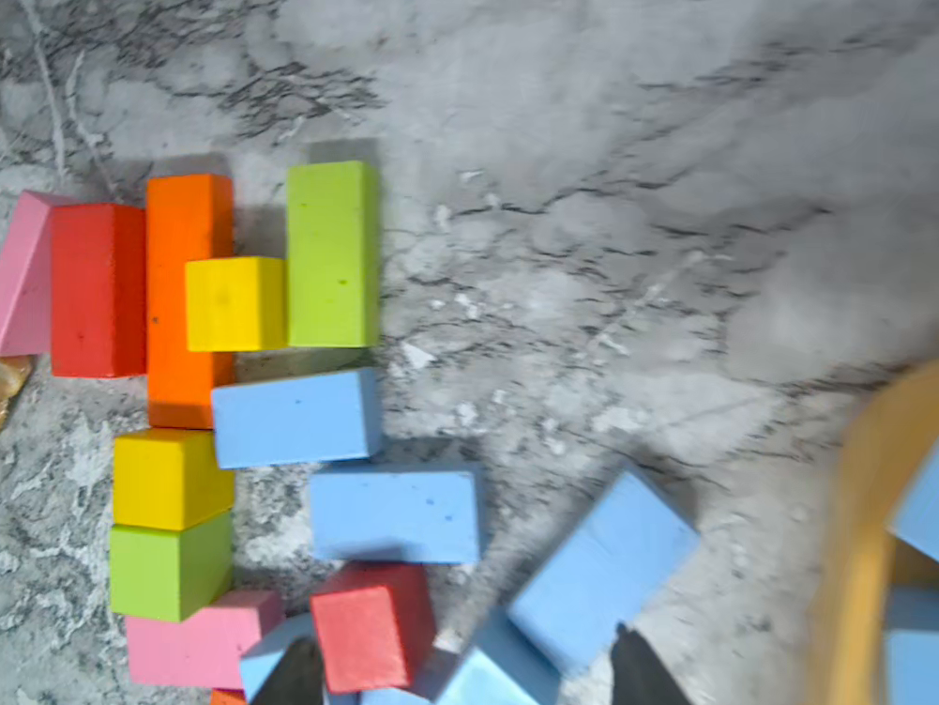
What is the longest dimension of the blue block seen at x=631, y=544, in centimetres? Just the number.
=> 6.1
How far away from the viewer does the red cube seen at x=369, y=606 sit, in centimetres? Just the number.
=> 20.2
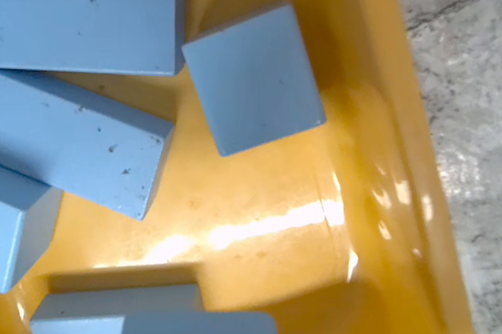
How far away from the viewer does the blue cube seen at x=249, y=65 sit, in centimetres? Just the number.
=> 12.7
